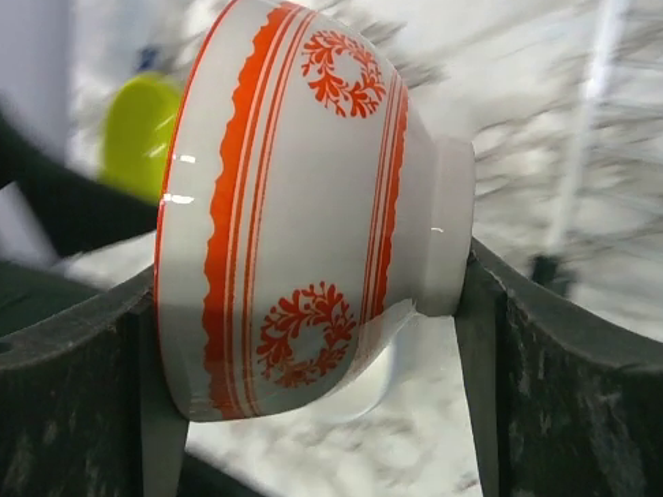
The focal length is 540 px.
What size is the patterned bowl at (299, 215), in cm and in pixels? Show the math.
Actual size ≈ 8.4 cm
Opposite edges: (281, 411), (349, 30)
Size in the image = √((349 − 281)² + (411 − 30)²) = 387 px
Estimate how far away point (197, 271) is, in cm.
9.3
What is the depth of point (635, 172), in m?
0.311
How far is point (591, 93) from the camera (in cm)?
32.5
